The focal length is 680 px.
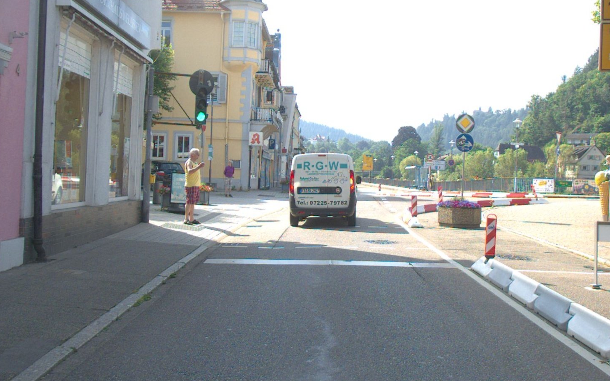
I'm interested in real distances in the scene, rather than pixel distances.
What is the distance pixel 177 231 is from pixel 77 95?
3.76 metres

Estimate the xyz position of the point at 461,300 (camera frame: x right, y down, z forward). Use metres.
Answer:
(1.82, 1.21, 7.89)

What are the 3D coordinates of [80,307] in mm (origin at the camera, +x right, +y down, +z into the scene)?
(-2300, 1137, 7058)

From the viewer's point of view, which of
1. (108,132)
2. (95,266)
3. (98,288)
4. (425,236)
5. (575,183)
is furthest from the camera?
(575,183)

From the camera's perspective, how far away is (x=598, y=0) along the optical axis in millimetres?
15578

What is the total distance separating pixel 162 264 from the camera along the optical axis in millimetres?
10155

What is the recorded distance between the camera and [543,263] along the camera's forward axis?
441 inches

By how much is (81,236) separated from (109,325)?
5.46 m

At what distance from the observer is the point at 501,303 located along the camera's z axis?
7.71 metres

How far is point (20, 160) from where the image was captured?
30.3 ft

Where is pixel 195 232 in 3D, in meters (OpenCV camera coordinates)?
(-2.40, 0.87, 14.96)

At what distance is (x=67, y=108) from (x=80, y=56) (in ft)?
3.64

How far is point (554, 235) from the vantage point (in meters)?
16.1

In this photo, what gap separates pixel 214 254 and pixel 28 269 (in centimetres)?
335

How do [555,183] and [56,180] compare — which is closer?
[56,180]

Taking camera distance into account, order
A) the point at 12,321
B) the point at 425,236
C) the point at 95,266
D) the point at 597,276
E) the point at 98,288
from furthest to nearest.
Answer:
1. the point at 425,236
2. the point at 597,276
3. the point at 95,266
4. the point at 98,288
5. the point at 12,321

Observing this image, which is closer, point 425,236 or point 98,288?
point 98,288

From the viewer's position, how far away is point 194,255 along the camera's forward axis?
11.4m

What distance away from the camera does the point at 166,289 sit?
27.9 feet

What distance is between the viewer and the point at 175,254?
37.1 ft

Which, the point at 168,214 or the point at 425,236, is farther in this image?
the point at 168,214

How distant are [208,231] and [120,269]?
5940 mm

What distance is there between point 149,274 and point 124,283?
2.39 feet
